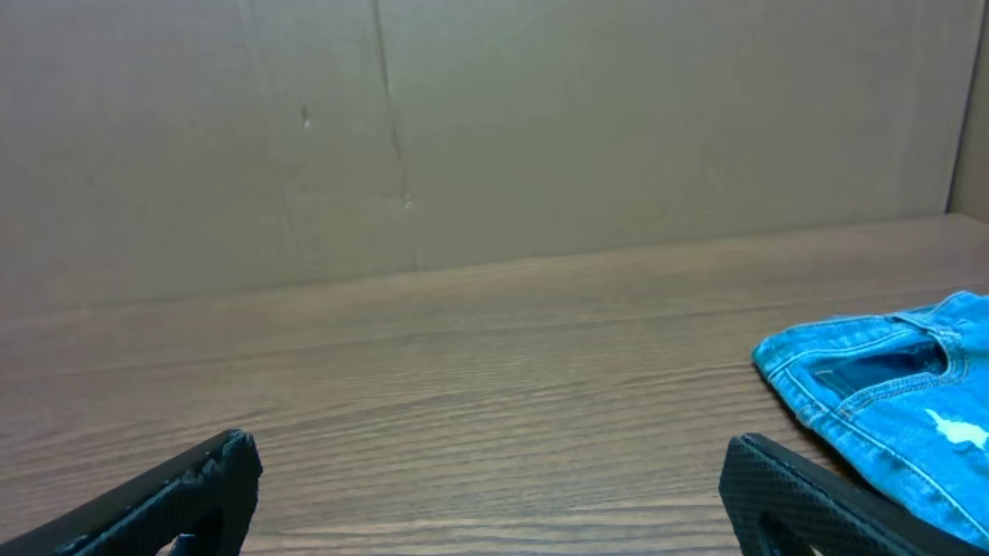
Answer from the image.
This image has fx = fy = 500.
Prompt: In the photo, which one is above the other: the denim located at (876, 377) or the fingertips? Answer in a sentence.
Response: The denim located at (876, 377) appears above the fingertips in the photo.

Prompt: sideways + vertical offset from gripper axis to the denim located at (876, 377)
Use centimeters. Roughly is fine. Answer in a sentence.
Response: Move the gripper 25 centimeters to the right and 12 centimeters down.

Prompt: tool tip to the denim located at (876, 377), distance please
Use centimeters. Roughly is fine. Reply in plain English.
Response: Straight-line range from the fingertips to the denim located at (876, 377): 34 centimeters.

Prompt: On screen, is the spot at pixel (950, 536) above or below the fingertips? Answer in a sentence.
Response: In the picture, the spot at pixel (950, 536) is below the fingertips.

